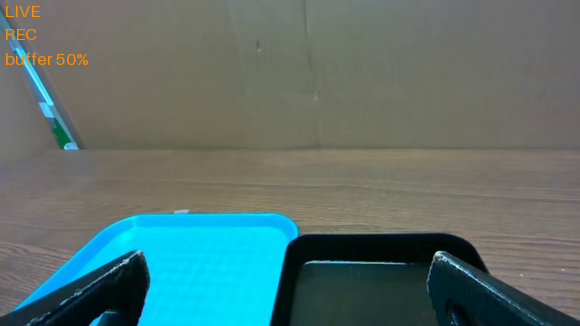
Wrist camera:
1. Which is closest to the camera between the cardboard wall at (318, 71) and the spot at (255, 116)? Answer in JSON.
{"answer": "cardboard wall at (318, 71)"}
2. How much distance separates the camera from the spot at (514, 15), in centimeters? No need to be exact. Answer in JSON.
{"answer_cm": 44}
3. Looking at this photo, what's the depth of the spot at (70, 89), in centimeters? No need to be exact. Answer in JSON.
{"answer_cm": 81}
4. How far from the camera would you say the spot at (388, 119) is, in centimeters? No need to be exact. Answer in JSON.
{"answer_cm": 58}
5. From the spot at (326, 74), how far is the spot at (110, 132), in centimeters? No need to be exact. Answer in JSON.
{"answer_cm": 66}
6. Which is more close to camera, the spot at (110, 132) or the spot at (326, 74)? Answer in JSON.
{"answer": "spot at (326, 74)"}
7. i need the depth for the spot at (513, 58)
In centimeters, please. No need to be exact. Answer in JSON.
{"answer_cm": 47}
